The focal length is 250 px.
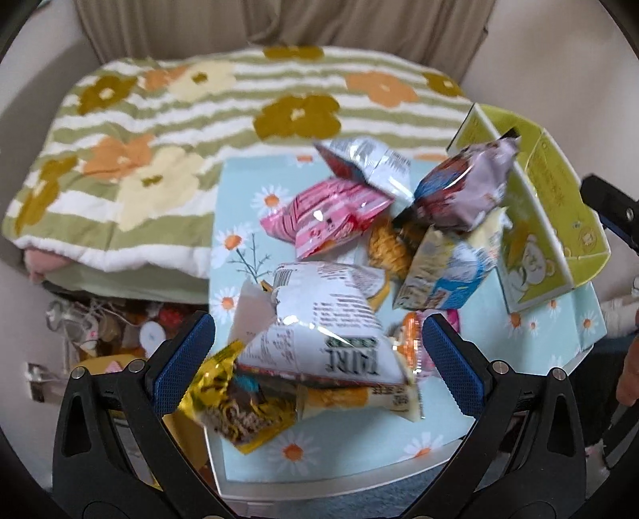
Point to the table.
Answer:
[352,463]

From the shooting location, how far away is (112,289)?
544 mm

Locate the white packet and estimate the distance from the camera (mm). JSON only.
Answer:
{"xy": [319, 323], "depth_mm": 143}

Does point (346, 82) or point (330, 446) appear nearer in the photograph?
point (330, 446)

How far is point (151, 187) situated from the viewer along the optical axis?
18.21 inches

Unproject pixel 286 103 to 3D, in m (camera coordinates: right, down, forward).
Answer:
(-0.106, -0.447, 0.684)

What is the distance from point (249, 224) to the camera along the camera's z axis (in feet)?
0.956

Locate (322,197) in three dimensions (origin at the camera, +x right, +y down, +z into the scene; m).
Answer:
(0.002, -0.046, 0.233)

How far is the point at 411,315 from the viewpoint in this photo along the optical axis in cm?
21.3

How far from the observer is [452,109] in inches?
31.28

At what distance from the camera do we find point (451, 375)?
8.0 centimetres

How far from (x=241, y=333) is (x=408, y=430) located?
210 mm

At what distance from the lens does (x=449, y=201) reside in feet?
0.572

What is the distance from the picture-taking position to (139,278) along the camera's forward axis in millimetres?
496

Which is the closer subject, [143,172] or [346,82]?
[143,172]

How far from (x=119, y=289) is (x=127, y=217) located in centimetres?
28.1

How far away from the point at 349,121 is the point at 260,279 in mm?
609

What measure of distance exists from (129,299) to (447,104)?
4.993 ft

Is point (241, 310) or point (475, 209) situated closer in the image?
point (475, 209)
